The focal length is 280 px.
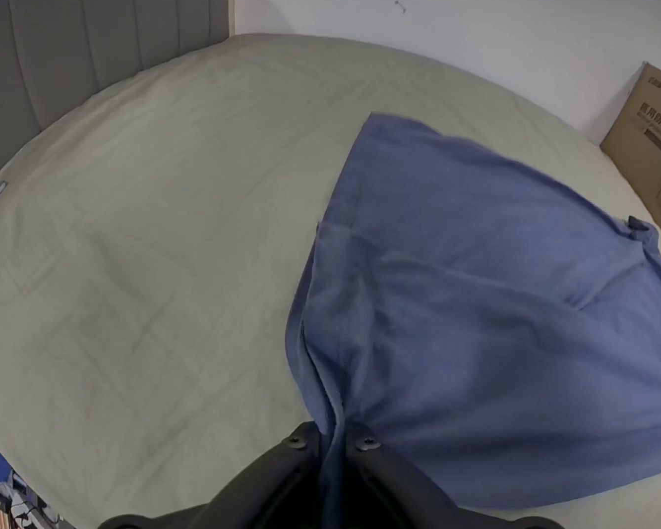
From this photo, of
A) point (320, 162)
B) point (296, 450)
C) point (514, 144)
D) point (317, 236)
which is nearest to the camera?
point (296, 450)

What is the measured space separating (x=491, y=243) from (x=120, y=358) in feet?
0.848

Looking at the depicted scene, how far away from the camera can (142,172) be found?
20.6 cm

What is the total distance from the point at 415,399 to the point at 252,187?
17.6cm

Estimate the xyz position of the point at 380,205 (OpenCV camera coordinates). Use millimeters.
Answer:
(37, -45, 208)

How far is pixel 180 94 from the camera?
0.330 meters

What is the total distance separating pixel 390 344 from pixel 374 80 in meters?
0.461

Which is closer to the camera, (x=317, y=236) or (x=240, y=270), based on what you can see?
(x=240, y=270)

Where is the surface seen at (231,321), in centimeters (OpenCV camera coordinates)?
(-5.0, 2.8, 13.4)

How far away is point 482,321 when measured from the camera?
15.5cm

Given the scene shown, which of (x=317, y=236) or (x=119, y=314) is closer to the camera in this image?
(x=119, y=314)

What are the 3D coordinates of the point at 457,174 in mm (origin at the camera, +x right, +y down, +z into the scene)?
(122, -91, 250)

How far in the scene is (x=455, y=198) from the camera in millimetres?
228

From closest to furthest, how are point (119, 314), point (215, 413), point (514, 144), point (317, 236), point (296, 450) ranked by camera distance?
point (296, 450)
point (215, 413)
point (119, 314)
point (317, 236)
point (514, 144)

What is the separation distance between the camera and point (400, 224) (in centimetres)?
19.9

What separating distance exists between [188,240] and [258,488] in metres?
0.148

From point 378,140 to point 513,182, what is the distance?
153 millimetres

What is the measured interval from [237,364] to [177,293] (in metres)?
0.055

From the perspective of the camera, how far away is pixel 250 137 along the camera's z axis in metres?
0.247

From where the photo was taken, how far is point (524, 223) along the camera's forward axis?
221 millimetres

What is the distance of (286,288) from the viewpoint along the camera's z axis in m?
0.150

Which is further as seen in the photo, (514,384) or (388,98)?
(388,98)

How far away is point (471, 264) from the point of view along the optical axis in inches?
7.23
